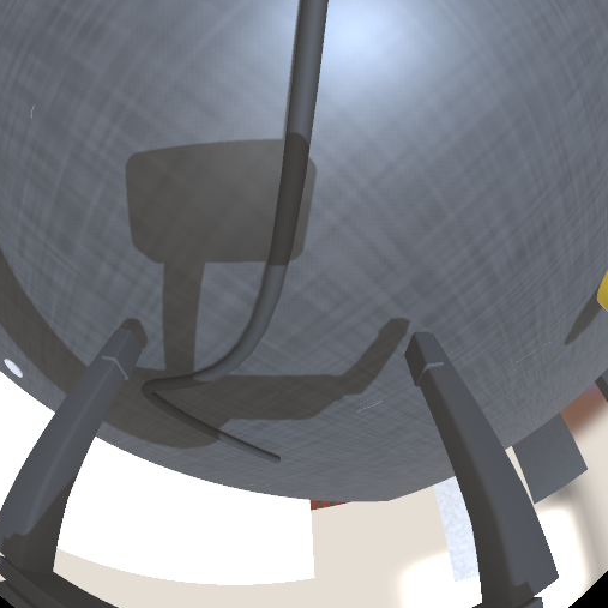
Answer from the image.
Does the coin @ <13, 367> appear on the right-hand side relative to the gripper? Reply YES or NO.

NO

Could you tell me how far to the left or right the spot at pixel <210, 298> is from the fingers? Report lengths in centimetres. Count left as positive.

2.1

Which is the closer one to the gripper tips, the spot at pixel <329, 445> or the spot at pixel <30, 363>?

spot at pixel <329, 445>

